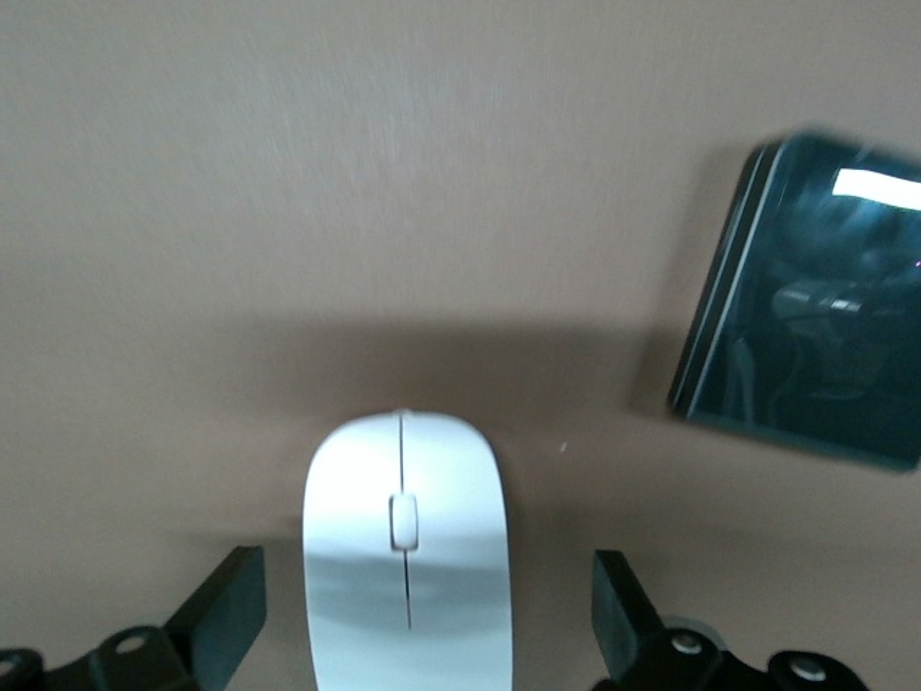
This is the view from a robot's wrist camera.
The horizontal offset in the image from the tool tip to the mouse is 0.6 centimetres left.
The up/down move of the end effector in its own frame that lines it up with the mouse is 0.3 centimetres down.
